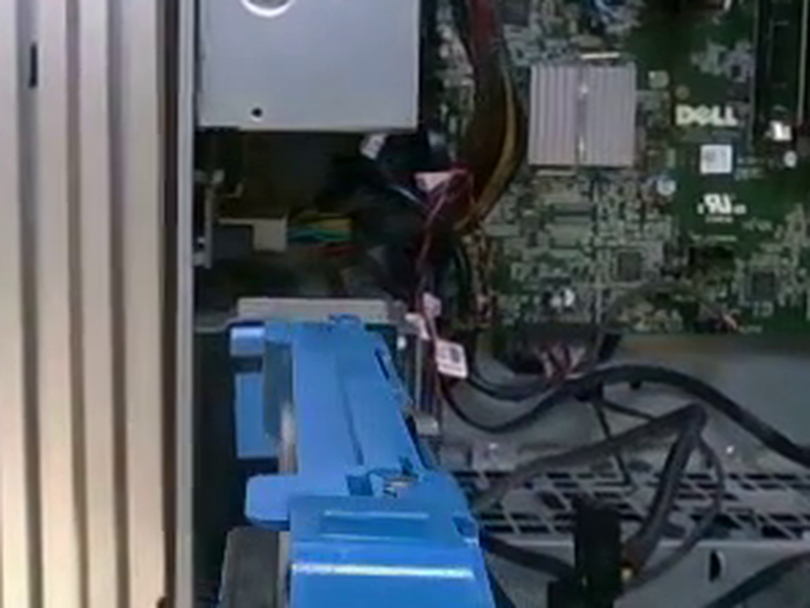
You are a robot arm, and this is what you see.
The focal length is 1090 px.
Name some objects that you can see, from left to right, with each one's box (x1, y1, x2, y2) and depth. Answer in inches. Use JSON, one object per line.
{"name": "black cable", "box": [465, 364, 553, 405], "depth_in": 18.6}
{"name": "black cable", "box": [471, 405, 701, 512], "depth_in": 17.9}
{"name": "black cable", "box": [479, 531, 577, 586], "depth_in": 15.4}

